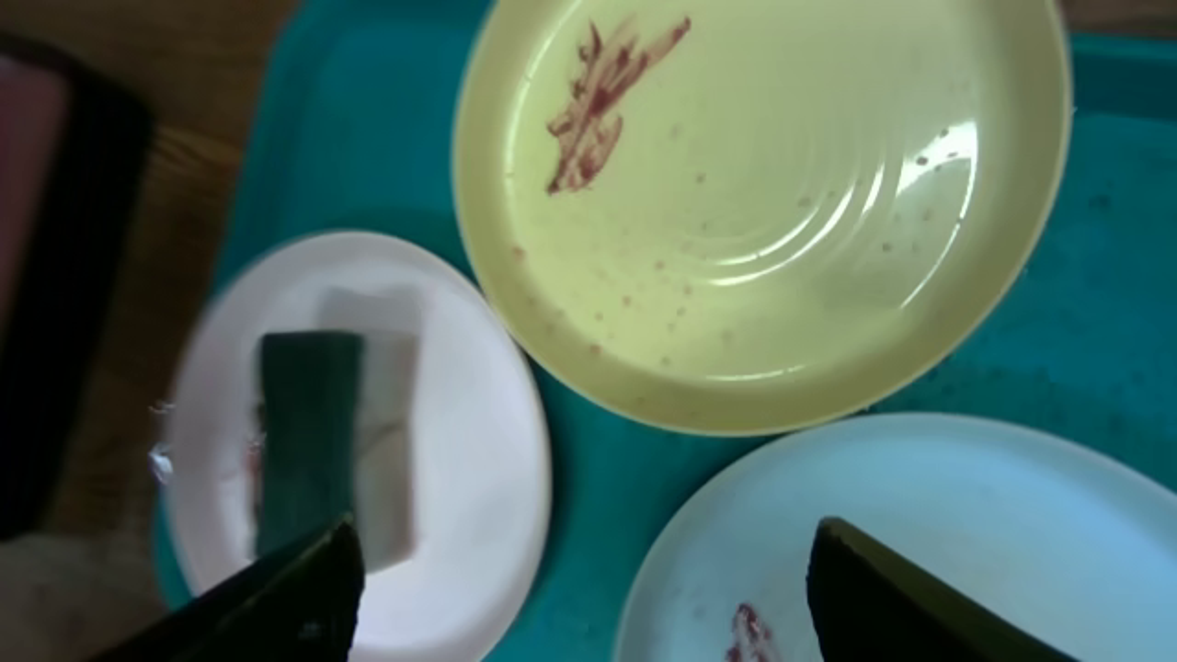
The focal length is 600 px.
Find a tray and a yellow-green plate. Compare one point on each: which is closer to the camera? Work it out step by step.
Tray: at (1063, 368), depth ≈ 18.1 cm
Yellow-green plate: at (758, 171), depth ≈ 20.9 cm
Comparison: 18.1 < 20.9
Answer: tray
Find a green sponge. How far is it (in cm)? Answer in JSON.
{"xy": [313, 361], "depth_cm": 23.0}
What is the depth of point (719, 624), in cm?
20.7
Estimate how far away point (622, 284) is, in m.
0.224
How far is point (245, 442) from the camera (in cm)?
28.0
